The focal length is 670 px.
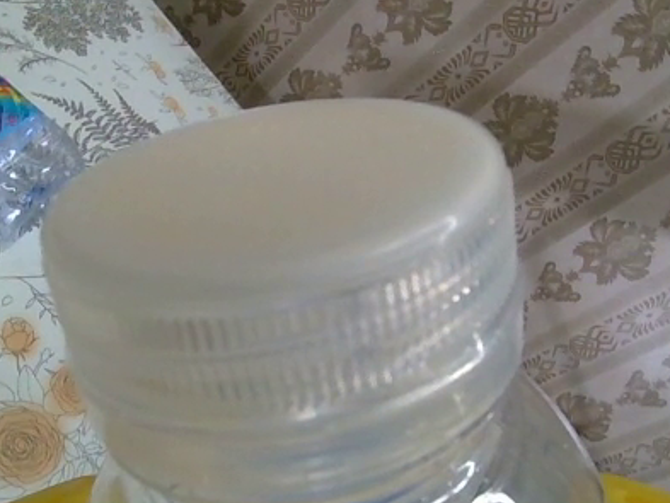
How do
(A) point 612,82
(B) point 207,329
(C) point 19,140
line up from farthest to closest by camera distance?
(A) point 612,82 > (C) point 19,140 > (B) point 207,329

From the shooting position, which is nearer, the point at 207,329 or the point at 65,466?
the point at 207,329

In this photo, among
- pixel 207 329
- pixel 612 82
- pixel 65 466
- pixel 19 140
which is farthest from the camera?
pixel 612 82

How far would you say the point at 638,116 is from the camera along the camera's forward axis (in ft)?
1.782

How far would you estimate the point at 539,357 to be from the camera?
66.7 centimetres

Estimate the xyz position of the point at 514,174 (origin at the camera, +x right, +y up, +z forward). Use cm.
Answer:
(16.0, 6.8, 59.8)

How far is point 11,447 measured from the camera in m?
0.303

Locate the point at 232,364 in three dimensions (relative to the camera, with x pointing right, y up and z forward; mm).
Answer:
(-10, -11, 66)

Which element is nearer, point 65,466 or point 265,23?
point 65,466

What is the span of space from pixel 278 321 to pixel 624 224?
1.900ft

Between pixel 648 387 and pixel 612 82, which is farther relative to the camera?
pixel 648 387

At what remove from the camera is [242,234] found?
0.233 feet

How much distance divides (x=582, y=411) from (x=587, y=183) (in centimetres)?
24.6

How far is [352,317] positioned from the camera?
2.63 inches

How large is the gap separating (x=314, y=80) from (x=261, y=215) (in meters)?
0.578

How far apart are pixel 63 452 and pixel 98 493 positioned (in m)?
0.266

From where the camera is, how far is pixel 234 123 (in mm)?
94

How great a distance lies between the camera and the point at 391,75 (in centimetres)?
60.2

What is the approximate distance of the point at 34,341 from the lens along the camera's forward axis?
339 millimetres

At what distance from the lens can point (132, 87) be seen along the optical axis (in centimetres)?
49.9

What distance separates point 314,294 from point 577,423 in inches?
27.24

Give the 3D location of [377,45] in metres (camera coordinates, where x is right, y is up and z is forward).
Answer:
(0.038, 0.183, 0.594)

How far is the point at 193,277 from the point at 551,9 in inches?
21.18
